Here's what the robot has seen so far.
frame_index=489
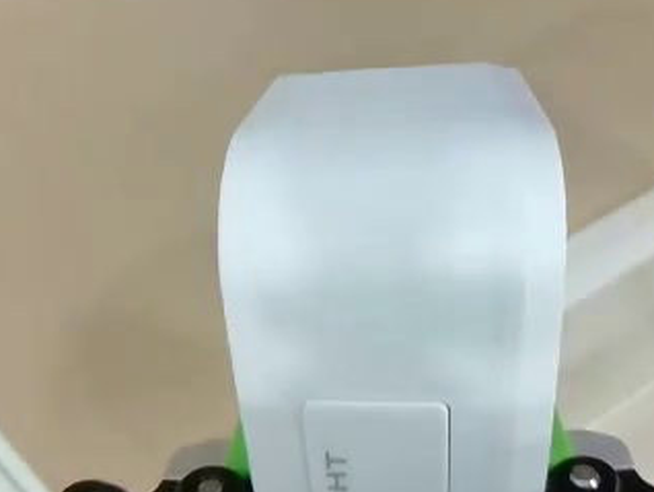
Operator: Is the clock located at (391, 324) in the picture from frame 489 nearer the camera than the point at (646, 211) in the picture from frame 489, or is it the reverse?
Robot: The clock located at (391, 324) in the picture from frame 489.
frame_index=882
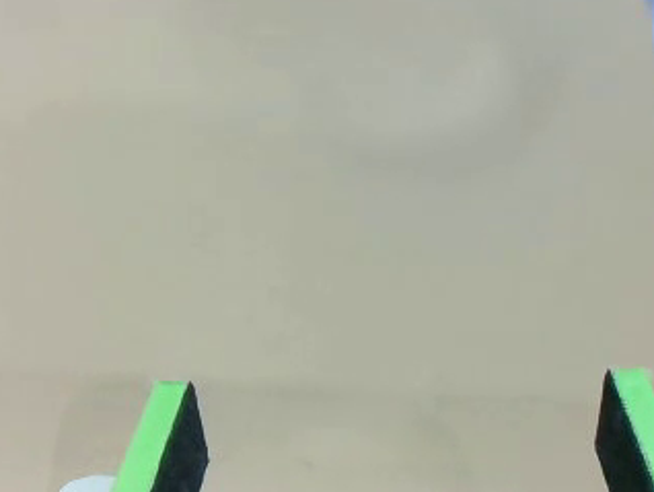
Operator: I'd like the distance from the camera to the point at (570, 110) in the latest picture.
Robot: Roughly 0.511 m.
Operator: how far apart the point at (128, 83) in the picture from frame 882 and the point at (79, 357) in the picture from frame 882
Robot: Roughly 0.196 m.
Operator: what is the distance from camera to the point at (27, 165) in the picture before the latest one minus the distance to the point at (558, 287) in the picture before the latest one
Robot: Roughly 0.335 m.
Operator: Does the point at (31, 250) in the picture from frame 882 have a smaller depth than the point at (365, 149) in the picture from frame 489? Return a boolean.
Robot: False
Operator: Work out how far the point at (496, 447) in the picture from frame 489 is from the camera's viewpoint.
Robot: Roughly 0.099 m.
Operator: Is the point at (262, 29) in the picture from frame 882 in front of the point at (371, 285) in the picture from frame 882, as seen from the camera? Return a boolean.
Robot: False
